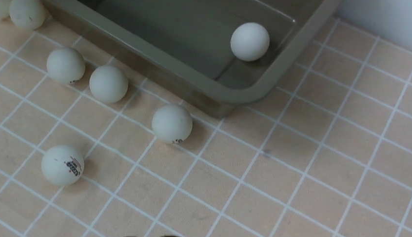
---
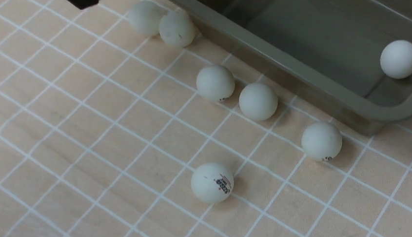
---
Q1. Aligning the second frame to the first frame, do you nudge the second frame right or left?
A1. Left

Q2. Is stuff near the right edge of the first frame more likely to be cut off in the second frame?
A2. Yes

